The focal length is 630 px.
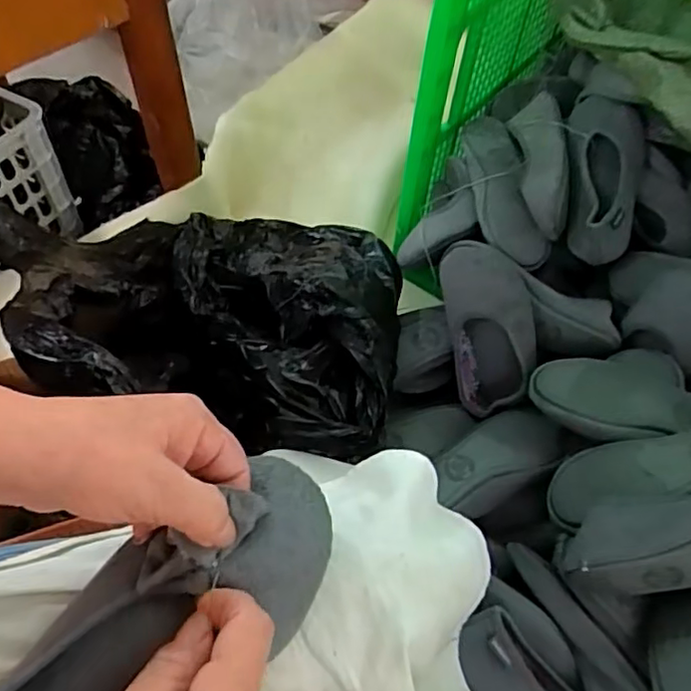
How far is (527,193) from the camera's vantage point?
2.520 feet

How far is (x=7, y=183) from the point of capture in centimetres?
84.9

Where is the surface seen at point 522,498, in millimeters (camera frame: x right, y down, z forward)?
(208, 180, 743)

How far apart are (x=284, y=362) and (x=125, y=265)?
296 mm

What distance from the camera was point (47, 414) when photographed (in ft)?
0.90

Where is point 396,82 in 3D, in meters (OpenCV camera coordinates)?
(0.105, -0.539, 1.290)

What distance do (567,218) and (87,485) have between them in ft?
2.14

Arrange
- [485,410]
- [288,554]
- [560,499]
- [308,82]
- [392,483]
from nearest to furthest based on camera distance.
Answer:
[288,554]
[392,483]
[560,499]
[485,410]
[308,82]

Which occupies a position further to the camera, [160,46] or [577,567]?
[160,46]

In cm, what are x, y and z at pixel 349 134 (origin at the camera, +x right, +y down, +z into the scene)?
(0.9, -41.0, 122.7)

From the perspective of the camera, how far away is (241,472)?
1.072ft

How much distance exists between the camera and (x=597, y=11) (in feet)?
2.78

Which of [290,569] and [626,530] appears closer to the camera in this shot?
[290,569]

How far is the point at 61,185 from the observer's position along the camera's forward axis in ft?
3.08

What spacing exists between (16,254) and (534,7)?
0.78 meters

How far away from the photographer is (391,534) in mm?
369

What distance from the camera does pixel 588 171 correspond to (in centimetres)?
80.1

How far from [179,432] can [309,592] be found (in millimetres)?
111

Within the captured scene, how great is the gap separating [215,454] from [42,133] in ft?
2.44

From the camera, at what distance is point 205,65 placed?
4.064 feet

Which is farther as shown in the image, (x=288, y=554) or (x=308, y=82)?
(x=308, y=82)

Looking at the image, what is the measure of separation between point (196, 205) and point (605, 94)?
0.56m

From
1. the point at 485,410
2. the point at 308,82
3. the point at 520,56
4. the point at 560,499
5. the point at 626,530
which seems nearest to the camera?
the point at 626,530
